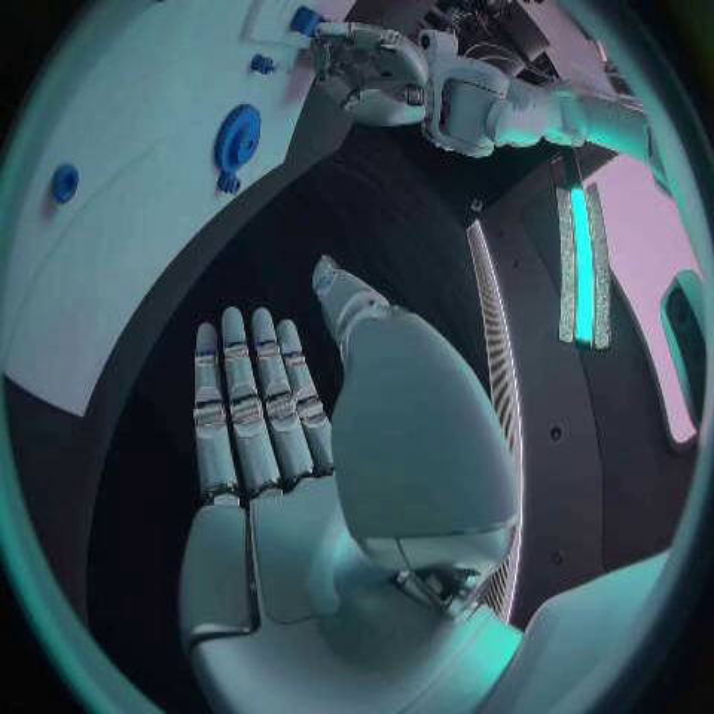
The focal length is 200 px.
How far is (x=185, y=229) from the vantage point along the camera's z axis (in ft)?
0.47

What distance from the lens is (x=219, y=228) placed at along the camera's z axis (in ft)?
0.72

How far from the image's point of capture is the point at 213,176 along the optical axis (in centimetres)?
14.1

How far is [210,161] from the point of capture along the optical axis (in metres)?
0.12

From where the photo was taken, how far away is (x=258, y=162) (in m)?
0.20

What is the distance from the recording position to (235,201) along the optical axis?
22.4 centimetres

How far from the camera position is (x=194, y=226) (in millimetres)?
155
